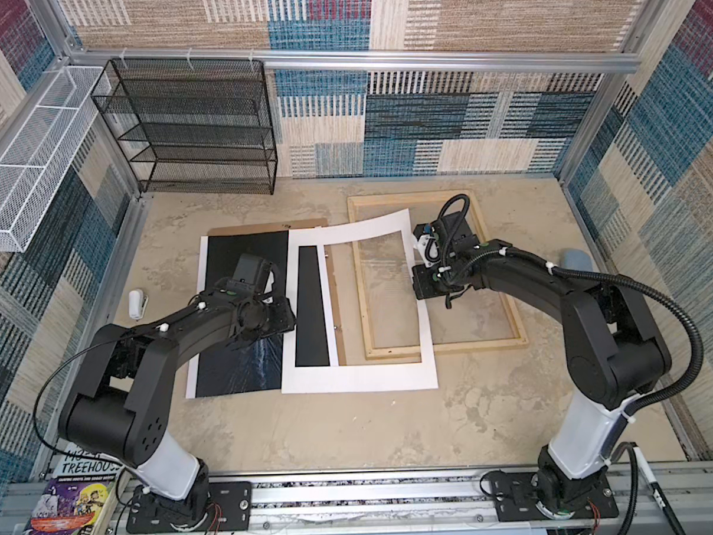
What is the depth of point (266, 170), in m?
1.029
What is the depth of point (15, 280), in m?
0.801
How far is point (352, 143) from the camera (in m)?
1.190
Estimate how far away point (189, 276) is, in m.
1.043
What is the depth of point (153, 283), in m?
1.039
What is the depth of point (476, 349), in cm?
91.0
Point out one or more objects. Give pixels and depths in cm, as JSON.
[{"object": "black wire shelf rack", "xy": [183, 126], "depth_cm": 112.9}, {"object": "white wire mesh basket", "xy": [4, 214], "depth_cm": 71.4}, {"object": "small white plastic device", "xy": [137, 302], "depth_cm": 96.4}]
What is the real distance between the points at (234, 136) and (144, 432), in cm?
83.7
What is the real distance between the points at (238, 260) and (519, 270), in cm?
44.7
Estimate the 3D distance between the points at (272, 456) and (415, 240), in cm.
48.7
